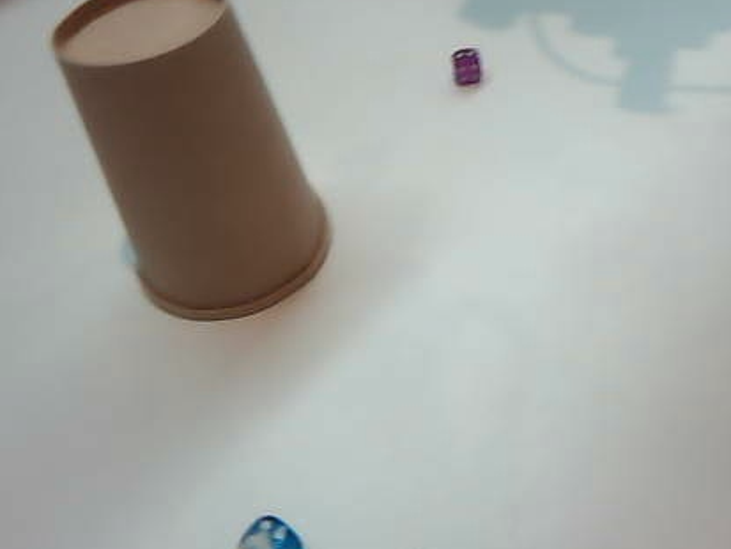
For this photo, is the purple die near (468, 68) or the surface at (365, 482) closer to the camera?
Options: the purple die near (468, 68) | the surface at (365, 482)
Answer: the surface at (365, 482)
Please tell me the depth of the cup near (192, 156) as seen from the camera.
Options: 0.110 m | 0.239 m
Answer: 0.239 m
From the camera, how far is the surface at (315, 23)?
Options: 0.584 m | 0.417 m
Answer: 0.417 m
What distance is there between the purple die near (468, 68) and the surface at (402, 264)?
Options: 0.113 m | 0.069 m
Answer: 0.113 m
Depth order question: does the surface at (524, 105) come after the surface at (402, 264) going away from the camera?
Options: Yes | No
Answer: Yes
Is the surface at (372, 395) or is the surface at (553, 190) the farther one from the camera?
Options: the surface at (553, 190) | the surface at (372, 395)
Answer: the surface at (553, 190)
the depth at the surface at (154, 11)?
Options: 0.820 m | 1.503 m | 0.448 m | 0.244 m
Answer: 0.244 m
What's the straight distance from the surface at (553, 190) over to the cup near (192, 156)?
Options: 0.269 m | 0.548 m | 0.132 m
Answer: 0.132 m
